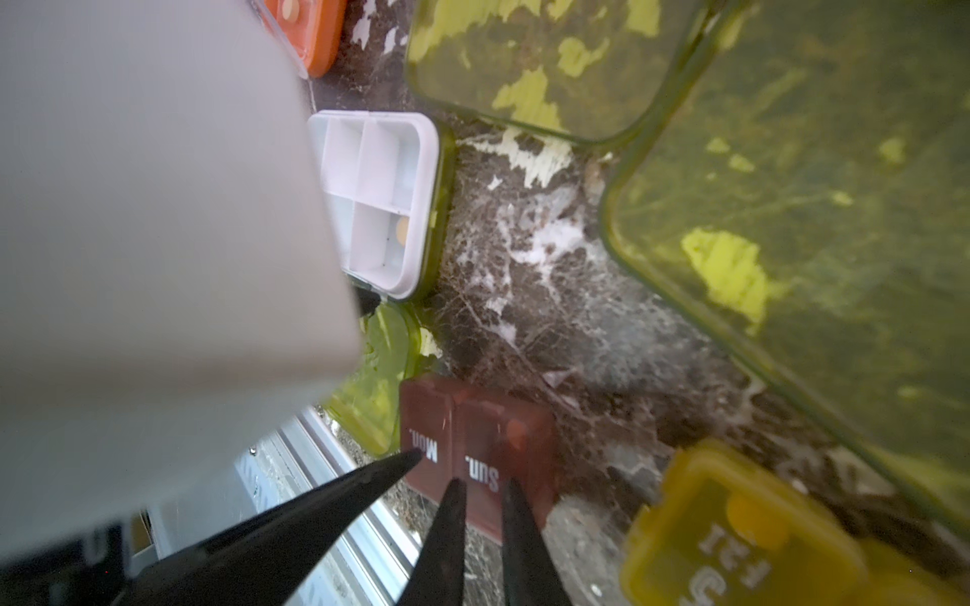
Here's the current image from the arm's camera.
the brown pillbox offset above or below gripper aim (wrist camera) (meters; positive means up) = +0.007
